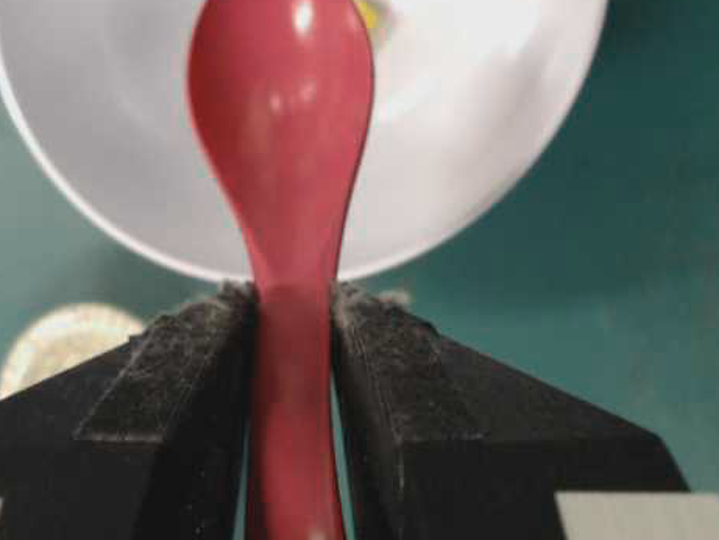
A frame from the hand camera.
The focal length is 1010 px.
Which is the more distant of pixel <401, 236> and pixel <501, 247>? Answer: Pixel <501, 247>
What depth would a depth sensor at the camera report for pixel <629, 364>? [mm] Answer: 299 mm
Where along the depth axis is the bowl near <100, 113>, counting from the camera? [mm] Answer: 272 mm
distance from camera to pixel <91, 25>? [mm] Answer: 270 mm
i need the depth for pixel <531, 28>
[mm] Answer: 266 mm
